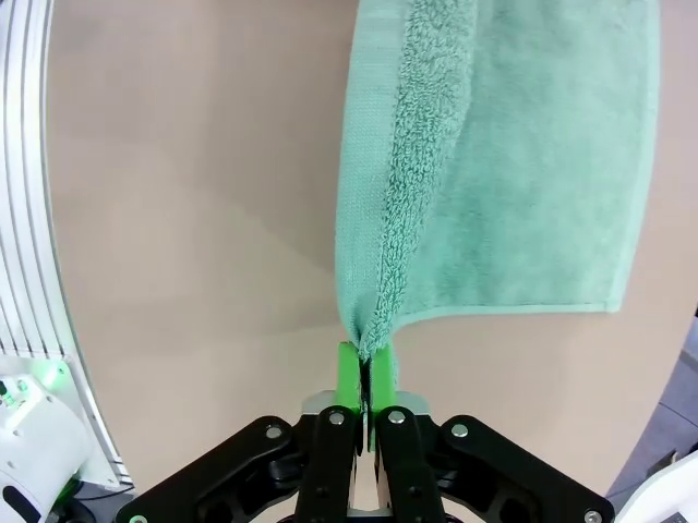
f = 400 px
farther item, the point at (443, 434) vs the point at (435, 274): the point at (435, 274)
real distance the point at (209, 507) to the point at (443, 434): 62 mm
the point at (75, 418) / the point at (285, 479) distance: 494 mm
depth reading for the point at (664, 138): 245 mm
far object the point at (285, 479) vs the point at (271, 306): the point at (271, 306)
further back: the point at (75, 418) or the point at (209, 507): the point at (75, 418)
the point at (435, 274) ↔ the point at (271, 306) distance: 111 mm
